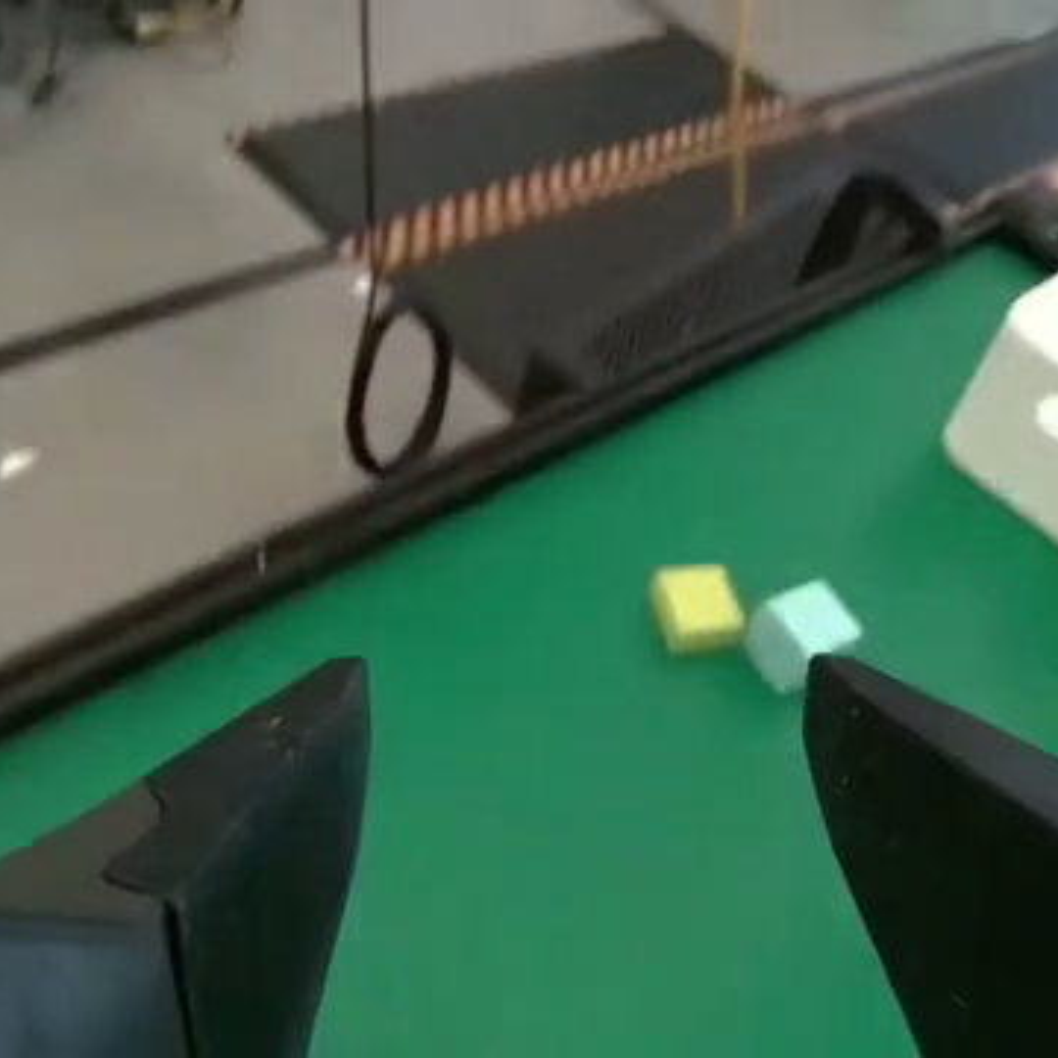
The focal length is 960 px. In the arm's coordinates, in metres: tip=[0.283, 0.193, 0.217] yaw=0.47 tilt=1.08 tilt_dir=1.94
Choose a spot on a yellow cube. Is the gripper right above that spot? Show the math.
Yellow cube: pixel (697, 606)
Spot straight below the gripper: below the image
Offset right in the image ≈ 0.101 m
Offset up in the image ≈ 0.175 m
Image right, in the arm's axes = (cos(yaw), sin(yaw)) = (cos(0.47), sin(0.47)) = (0.892, 0.453)
Image up, in the arm's axes = (-sin(yaw), cos(yaw)) = (-0.453, 0.892)
Move = offset right × image right + offset up × image up = 0.101 × (0.892, 0.453) + 0.175 × (-0.453, 0.892) = (0.011, 0.202) m
Goal = tip + move = (0.283, 0.193) + (0.011, 0.202) = (0.294, 0.395) m
Distance to move = √(0.011² + 0.202²) = 0.202 m
Lined up (within 0.02 m)? 0.202 ≥ 0.02, so no
